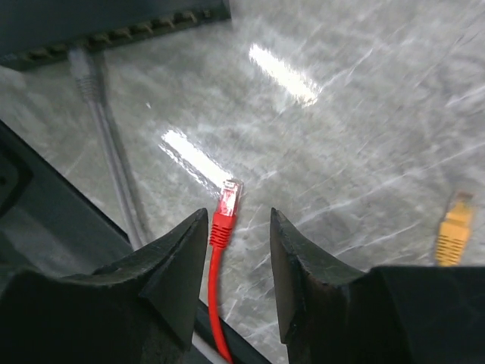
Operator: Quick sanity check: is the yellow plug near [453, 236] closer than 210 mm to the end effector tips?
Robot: yes
